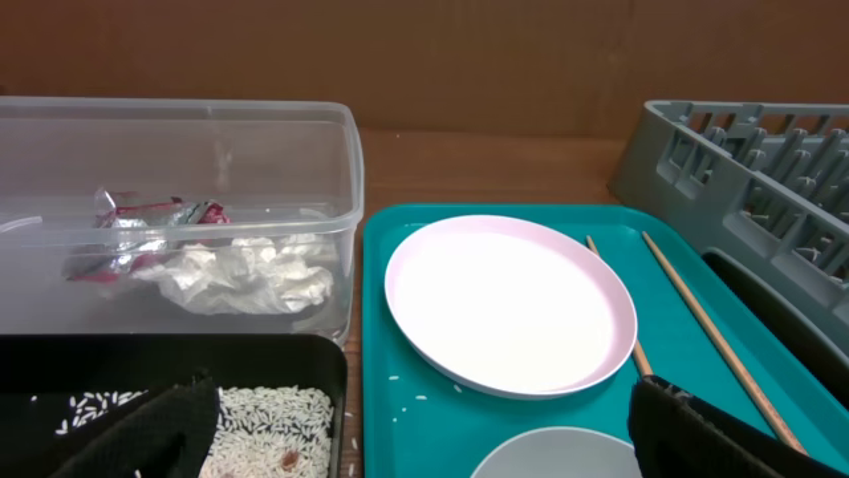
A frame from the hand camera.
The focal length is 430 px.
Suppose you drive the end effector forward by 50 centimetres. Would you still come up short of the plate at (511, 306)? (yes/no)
no

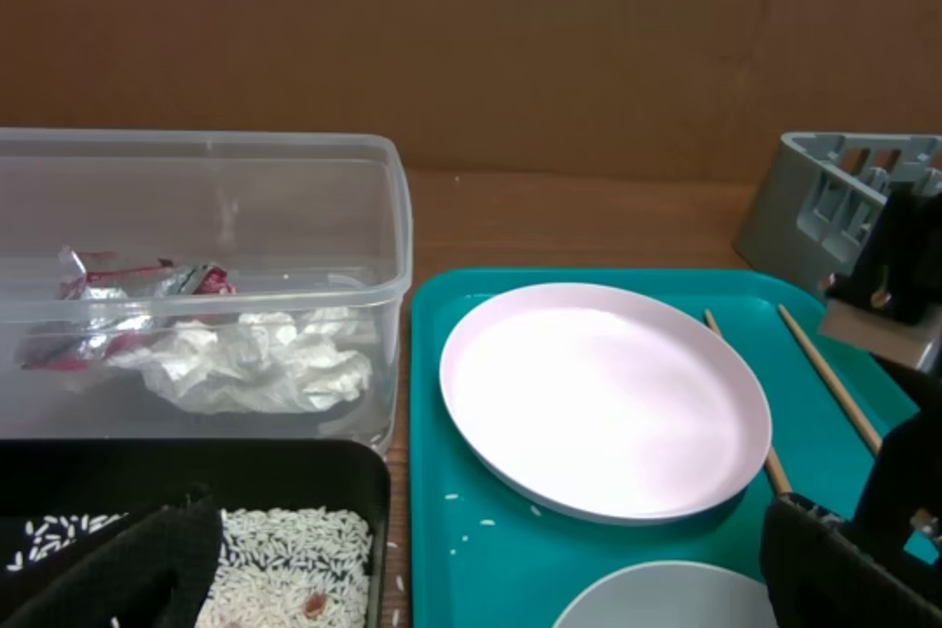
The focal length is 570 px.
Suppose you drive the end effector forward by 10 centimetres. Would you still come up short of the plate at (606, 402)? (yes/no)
yes

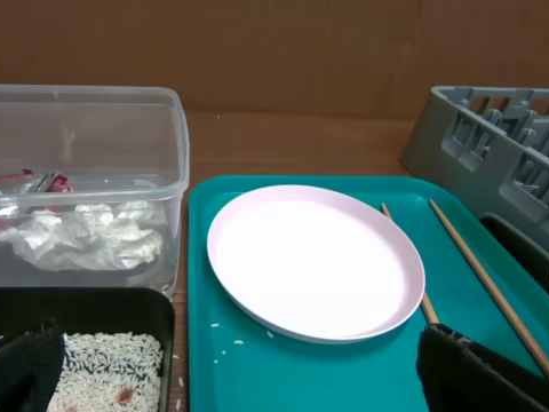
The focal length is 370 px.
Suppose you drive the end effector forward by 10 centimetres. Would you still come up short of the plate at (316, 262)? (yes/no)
yes

